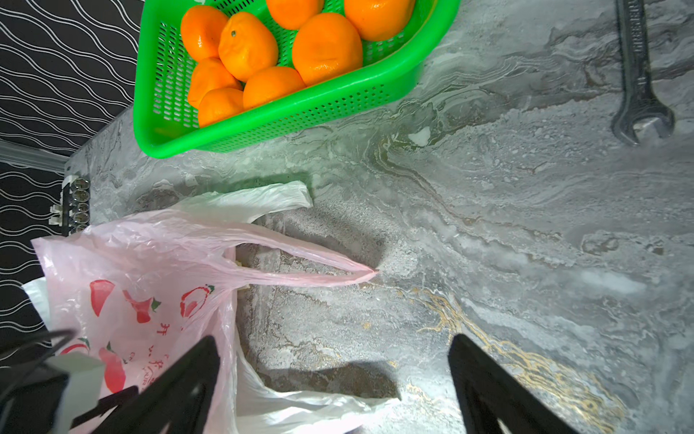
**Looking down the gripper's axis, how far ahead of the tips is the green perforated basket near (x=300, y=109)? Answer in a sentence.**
Projected onto the approach axis, the distance from the fingertips to the green perforated basket near (x=300, y=109) comes to 16.2 centimeters.

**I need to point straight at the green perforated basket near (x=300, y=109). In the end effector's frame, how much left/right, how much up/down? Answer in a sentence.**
It's 3.3 centimeters to the left and 6.9 centimeters up in the gripper's frame.

